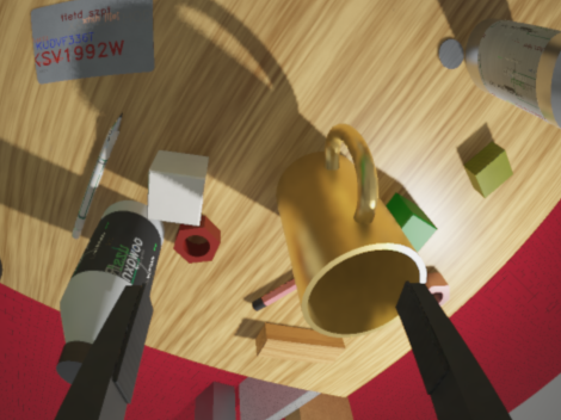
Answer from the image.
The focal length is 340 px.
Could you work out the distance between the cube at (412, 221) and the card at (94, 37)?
25.3 centimeters

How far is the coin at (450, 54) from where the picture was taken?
20.8 centimeters

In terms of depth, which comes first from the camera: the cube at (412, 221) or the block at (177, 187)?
the block

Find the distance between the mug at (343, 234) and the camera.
15.9 centimeters

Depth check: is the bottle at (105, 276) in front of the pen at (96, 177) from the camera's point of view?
yes

